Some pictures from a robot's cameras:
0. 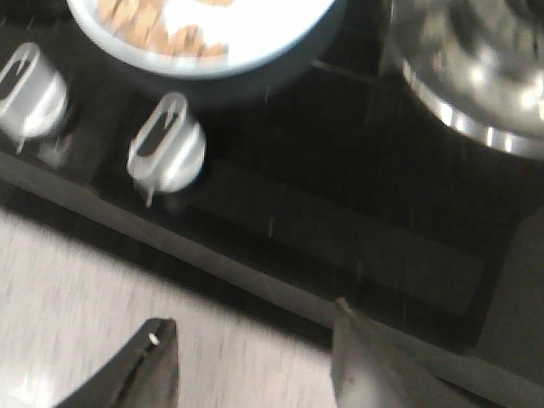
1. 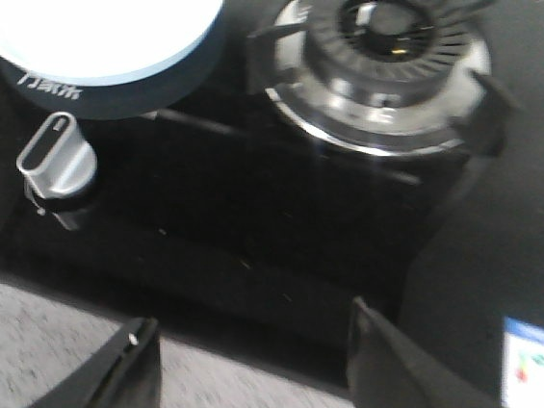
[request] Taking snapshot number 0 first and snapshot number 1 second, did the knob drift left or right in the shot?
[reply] left
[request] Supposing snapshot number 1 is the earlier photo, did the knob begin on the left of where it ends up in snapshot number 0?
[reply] yes
